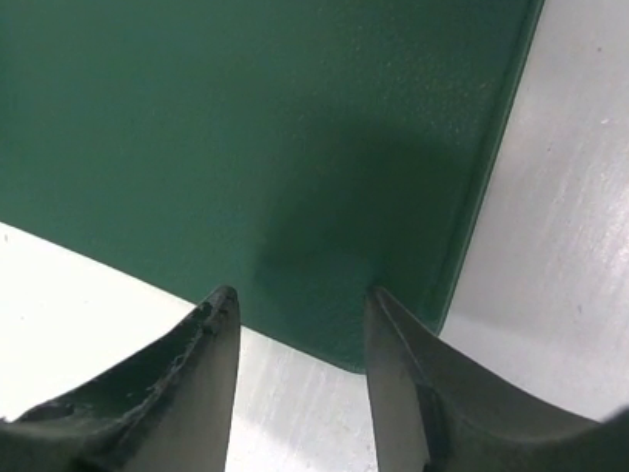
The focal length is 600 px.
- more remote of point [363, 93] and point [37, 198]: point [37, 198]
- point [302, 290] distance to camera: 16.3 cm
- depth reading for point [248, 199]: 16.4 cm
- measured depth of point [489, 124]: 13.6 cm
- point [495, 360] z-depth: 14.7 cm
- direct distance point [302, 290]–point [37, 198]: 9.3 cm
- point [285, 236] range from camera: 16.2 cm
